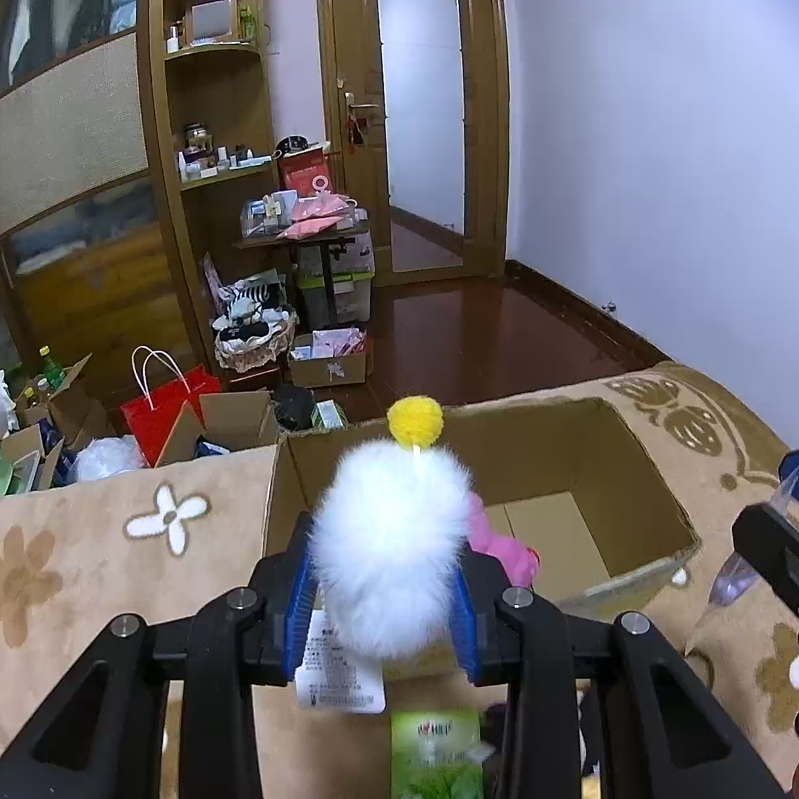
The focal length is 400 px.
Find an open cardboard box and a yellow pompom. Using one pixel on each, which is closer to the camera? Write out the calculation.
Open cardboard box: at (629, 451), depth ≈ 23.9 cm
Yellow pompom: at (415, 421), depth ≈ 11.0 cm
Compare the depths: 11.0 < 23.9
Closer: yellow pompom
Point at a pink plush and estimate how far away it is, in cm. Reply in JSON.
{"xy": [500, 541], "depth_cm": 24.9}
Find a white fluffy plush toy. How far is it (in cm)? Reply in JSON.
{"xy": [394, 535], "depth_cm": 8.5}
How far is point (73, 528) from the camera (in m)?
0.326
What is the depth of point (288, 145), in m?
1.261
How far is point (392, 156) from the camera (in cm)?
155.1
